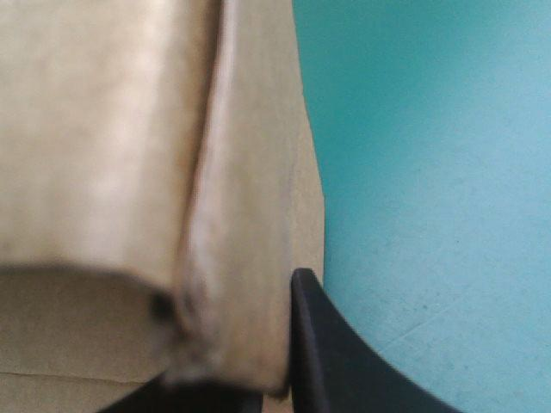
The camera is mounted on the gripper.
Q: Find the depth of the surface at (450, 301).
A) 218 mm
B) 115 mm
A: A
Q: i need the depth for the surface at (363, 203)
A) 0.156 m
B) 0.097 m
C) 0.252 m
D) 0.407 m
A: C
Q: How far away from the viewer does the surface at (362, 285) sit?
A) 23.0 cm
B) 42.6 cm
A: A
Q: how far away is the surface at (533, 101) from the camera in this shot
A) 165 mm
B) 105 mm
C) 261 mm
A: C
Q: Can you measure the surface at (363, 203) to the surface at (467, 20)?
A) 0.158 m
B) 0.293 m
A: A
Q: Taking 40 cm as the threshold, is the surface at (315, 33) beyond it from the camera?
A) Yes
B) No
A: B
